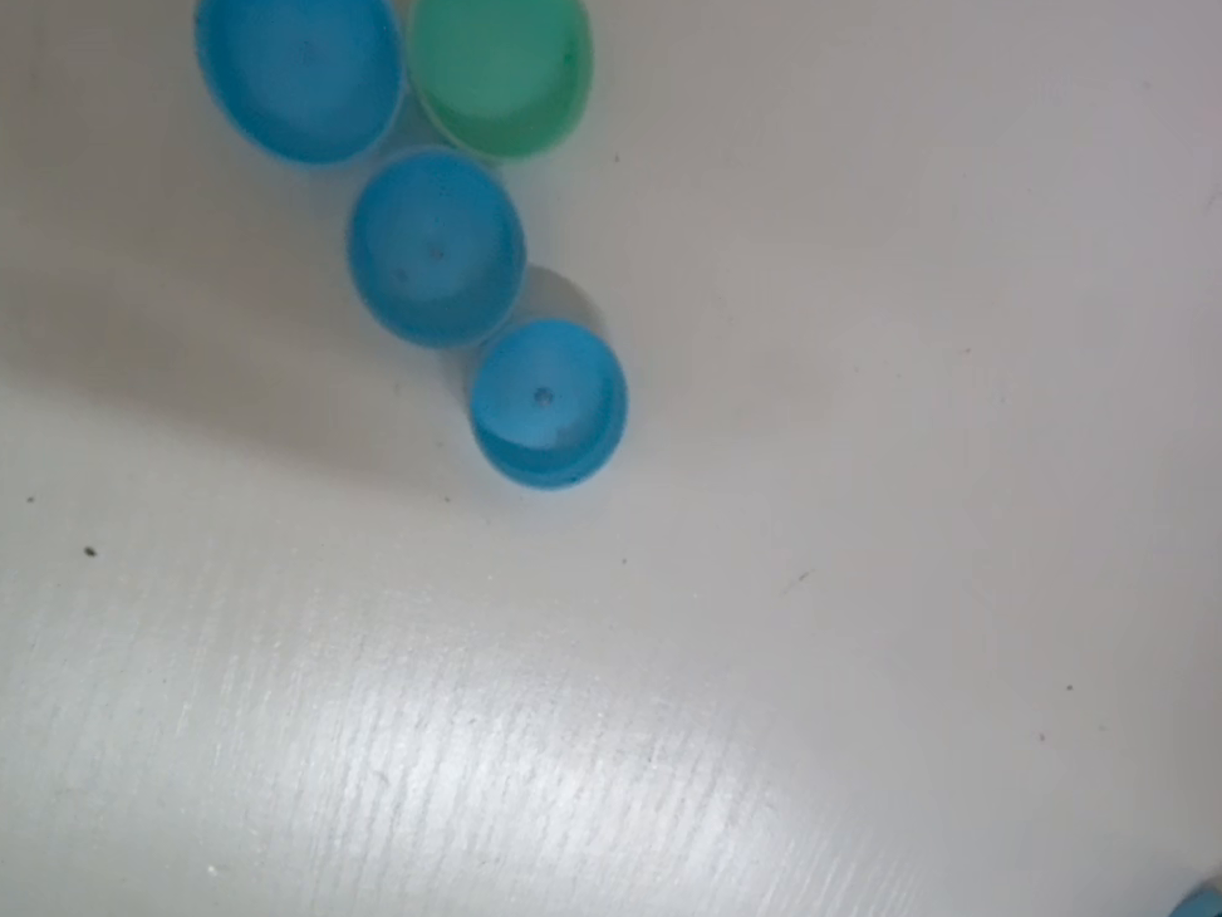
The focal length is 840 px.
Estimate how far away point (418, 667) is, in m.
0.152
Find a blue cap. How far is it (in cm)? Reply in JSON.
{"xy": [299, 48], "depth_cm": 11.5}
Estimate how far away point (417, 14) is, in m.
0.116
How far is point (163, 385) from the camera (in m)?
0.126
